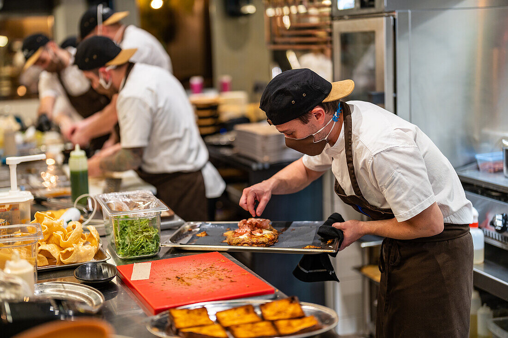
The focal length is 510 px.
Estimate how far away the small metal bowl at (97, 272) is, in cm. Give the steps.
Opposite edges: (73, 273), (117, 272)
Physical span ≈ 14.2 cm
Span in the image = √((117 − 73)² + (273 − 272)²) = 44 px
Depth = focal length × physical span ÷ span in the image = 510 × 14.2 ÷ 44 = 164.6 cm
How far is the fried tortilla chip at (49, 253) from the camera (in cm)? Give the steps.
Opposite edges: (38, 253), (60, 253)
Physical span ≈ 7.7 cm
Span in the image = 60 − 38 = 22 px
Depth = focal length × physical span ÷ span in the image = 510 × 7.7 ÷ 22 = 178.5 cm
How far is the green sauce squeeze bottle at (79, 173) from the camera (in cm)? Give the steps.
Opposite edges: (76, 144), (80, 195)
Physical span ≈ 27.1 cm
Span in the image = √((80 − 76)² + (195 − 144)²) = 51 px
Depth = focal length × physical span ÷ span in the image = 510 × 27.1 ÷ 51 = 271.0 cm
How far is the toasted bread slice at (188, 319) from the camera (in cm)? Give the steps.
Opposite edges: (171, 318), (207, 313)
Physical span ≈ 9.4 cm
Span in the image = √((207 − 171)² + (318 − 313)²) = 36 px
Depth = focal length × physical span ÷ span in the image = 510 × 9.4 ÷ 36 = 133.2 cm
